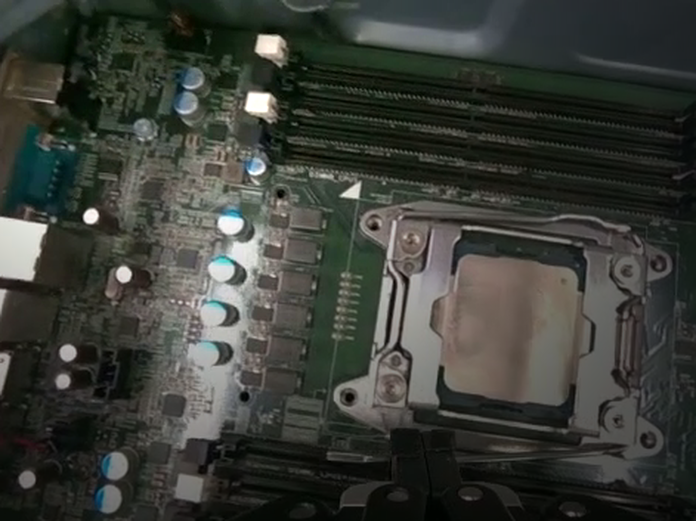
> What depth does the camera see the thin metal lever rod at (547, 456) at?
Roughly 17.8 centimetres.
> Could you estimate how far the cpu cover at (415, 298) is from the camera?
Roughly 18.3 centimetres.
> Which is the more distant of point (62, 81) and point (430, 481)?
Point (62, 81).
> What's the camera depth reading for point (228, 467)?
Roughly 17.5 centimetres.
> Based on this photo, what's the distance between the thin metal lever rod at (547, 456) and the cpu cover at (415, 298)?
Roughly 6.3 centimetres.
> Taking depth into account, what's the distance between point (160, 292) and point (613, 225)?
Roughly 14.8 centimetres.
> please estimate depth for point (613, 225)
Roughly 18.4 centimetres.
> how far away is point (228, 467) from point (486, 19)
Roughly 15.8 centimetres.
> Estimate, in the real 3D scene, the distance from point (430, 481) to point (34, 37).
Roughly 17.0 centimetres.
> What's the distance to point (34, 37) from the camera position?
Roughly 18.0 centimetres.
